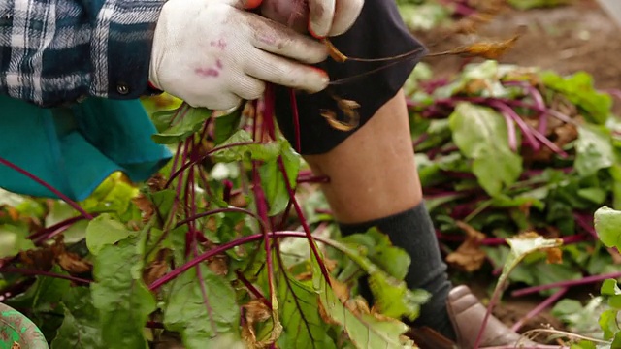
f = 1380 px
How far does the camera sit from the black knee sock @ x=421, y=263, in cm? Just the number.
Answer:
160.2
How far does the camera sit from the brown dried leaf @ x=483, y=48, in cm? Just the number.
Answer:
130.8
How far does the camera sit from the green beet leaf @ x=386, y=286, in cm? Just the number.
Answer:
139.8
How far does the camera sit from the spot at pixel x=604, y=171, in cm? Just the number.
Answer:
191.9
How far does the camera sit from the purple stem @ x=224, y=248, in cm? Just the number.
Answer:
135.6
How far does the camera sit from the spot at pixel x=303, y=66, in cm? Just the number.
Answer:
131.7
